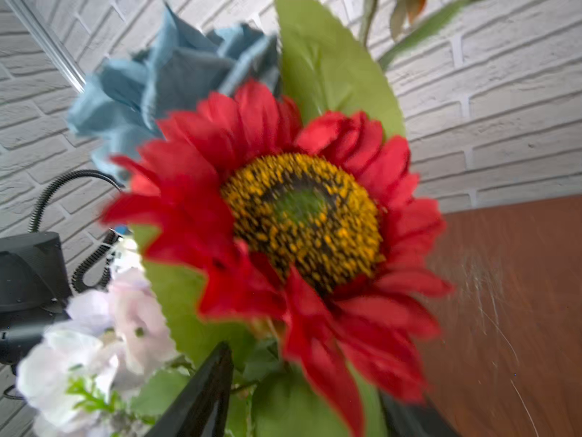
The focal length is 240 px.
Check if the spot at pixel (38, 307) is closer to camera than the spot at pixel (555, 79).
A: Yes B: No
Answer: A
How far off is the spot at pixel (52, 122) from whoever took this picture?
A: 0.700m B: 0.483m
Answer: A
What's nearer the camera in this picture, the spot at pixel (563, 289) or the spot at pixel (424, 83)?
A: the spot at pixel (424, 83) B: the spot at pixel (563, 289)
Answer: B
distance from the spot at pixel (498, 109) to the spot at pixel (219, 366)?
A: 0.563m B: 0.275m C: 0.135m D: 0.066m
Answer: A
